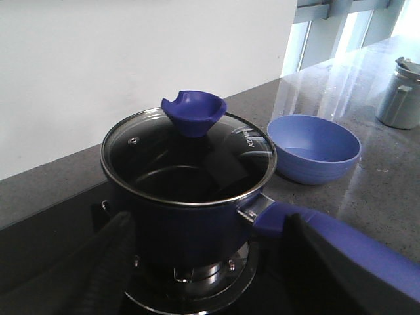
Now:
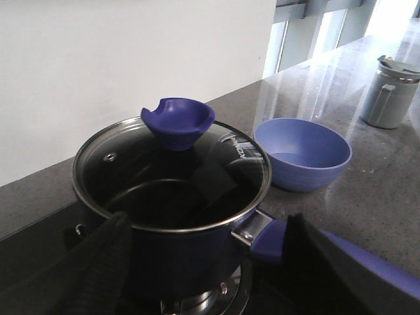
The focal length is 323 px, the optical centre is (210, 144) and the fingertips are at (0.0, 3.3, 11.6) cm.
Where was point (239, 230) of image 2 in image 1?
[245, 209]
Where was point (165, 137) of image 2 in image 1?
[181, 124]
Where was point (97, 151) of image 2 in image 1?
[123, 136]
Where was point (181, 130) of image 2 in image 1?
[196, 118]
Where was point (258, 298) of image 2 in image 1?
[264, 278]
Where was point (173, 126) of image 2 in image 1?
[189, 115]
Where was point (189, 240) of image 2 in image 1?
[199, 213]
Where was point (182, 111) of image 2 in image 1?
[197, 103]
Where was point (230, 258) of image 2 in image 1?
[236, 234]
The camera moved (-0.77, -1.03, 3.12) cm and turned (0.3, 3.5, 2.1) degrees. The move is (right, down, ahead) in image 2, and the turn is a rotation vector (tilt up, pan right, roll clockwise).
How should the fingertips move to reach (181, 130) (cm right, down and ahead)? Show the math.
Same point in image 1: (196, 118)
Lens distortion: small
With the camera's turn undone = (196, 118) rotated by (-0.3, -3.5, -2.1) degrees = (175, 120)
Shift in y = 120 - 130 = -10 px
Pixels from centre = 120 - 144 = -24 px
Depth = (focal length * move down - pixels from centre * move ahead) / shift = (323 * (-1.03) - (-24) * 3.12) / (-10) = (-332.69 - (-74.88)) / (-10) = -257.81 / (-10) = 25.8 cm
Right of the camera = (x - centre x) * depth / focal length = (181 - 210) * 25.8 / 323 = -2.3 cm
Down from the camera = (y - centre y) * depth / focal length = (130 - 144) * 25.8 / 323 = -1.1 cm
Offset = (right, down, depth) - fingertips = (-2.3, -1.1, 25.8) - (0.0, 3.3, 11.6) = (-2.3, -4.4, 14.2) cm
Would closing now pinch that exact spot? no
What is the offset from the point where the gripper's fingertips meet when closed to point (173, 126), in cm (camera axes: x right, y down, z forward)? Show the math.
Same point in image 1: (189, 115)
Lens distortion: small
With the camera's turn undone = (189, 115) rotated by (-0.3, -3.5, -2.1) degrees = (168, 118)
Shift in y = 118 - 126 = -8 px, too small to triangulate
Depth ~ 25.5 cm
Right of the camera = (x - centre x) * depth / focal length = (173 - 210) * 25.5 / 323 = -2.9 cm
Down from the camera = (y - centre y) * depth / focal length = (126 - 144) * 25.5 / 323 = -1.4 cm
Offset = (right, down, depth) - fingertips = (-2.9, -1.4, 25.5) - (0.0, 3.3, 11.6) = (-2.9, -4.7, 13.9) cm
Would closing now pinch that exact spot? no
